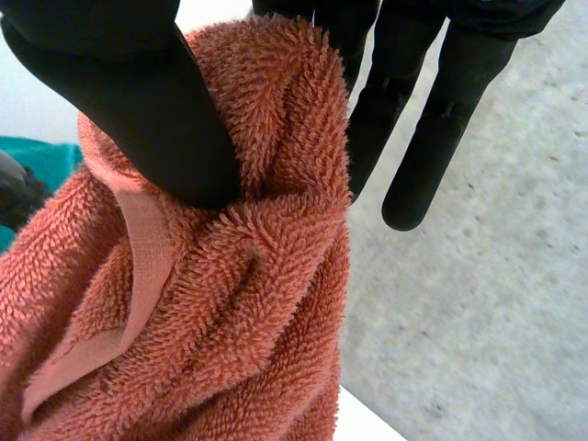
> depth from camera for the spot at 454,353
Its depth is about 58.8 cm.
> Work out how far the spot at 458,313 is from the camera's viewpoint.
59.3 cm.
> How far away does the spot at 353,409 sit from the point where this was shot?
Looks like 60.3 cm.
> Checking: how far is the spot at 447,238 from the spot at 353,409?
About 33.0 cm apart.
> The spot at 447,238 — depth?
Estimated at 61.6 cm.
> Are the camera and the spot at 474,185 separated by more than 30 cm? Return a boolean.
true
